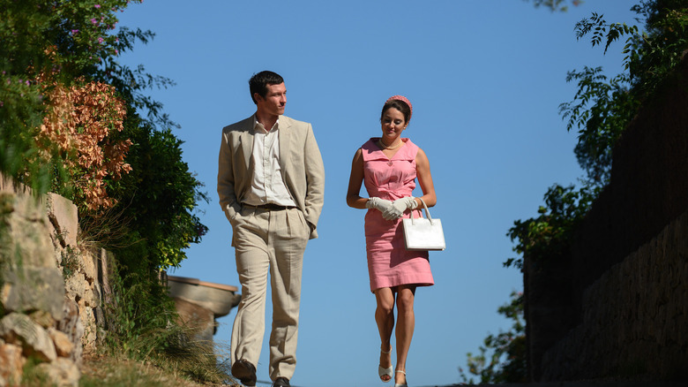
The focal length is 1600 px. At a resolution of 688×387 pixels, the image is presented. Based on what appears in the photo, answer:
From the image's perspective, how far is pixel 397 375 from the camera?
1331 centimetres

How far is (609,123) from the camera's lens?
22.7 meters

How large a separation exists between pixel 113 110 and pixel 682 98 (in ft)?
19.1

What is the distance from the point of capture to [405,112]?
47.1 feet

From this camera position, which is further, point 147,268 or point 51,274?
point 147,268

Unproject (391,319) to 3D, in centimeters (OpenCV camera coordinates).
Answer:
(41, 109, 1386)

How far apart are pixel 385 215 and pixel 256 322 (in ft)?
5.79

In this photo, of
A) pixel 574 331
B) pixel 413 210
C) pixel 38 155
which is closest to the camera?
pixel 38 155

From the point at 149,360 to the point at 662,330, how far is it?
186 inches

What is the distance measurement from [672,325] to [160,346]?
14.8ft

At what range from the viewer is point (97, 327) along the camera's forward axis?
1392 cm

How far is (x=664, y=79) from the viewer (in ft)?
50.5

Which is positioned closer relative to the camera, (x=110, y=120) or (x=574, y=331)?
(x=110, y=120)

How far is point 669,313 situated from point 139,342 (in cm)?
470

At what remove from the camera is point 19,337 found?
866 cm

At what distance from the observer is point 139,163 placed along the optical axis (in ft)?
58.8

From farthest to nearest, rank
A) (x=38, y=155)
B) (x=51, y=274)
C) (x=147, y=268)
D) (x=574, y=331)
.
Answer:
(x=574, y=331), (x=147, y=268), (x=38, y=155), (x=51, y=274)

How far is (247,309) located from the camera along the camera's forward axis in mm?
12570

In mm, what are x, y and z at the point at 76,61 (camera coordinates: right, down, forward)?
(-2652, -1307, 15898)

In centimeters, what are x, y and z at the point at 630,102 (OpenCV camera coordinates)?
(368, -116, 2062)

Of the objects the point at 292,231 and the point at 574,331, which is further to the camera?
the point at 574,331

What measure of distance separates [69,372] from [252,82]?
485 centimetres

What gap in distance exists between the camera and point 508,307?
1612 inches
